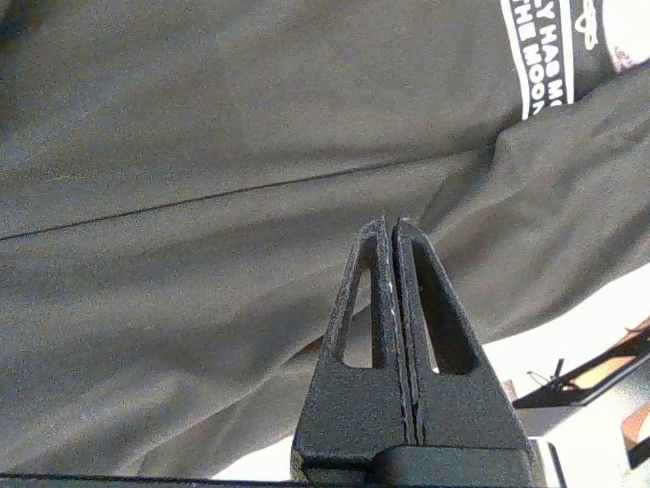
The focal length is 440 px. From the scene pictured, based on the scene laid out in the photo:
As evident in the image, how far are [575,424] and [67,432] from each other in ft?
1.250

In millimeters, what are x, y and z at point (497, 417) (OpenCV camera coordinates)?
(30, 30, 74)

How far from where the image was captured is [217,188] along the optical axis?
151mm

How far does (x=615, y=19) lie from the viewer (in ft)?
0.659

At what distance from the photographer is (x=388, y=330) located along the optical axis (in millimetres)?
89

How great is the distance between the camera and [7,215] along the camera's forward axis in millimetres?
129

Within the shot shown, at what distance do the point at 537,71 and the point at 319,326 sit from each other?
149mm

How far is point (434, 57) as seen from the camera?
0.569 ft

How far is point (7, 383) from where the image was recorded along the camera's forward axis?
13.5 cm

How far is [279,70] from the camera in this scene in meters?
0.151

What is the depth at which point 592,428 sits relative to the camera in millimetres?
368

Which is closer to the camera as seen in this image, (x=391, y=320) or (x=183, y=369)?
(x=391, y=320)

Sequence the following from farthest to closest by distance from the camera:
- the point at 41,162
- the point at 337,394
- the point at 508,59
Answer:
the point at 508,59 → the point at 41,162 → the point at 337,394

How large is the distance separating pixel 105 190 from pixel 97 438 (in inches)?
3.21

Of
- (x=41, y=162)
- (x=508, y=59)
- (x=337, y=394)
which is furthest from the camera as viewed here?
(x=508, y=59)

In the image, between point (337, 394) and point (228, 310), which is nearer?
point (337, 394)

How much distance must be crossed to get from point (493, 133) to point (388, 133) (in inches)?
2.16

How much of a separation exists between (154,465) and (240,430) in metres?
0.034

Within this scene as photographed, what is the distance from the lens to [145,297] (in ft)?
0.483

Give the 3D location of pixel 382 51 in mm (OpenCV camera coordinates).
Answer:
(22, -72, 164)

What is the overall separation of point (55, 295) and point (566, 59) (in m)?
0.226

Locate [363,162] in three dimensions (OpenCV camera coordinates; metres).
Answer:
(0.015, -0.032, 0.171)

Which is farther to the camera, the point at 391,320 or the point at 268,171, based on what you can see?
the point at 268,171
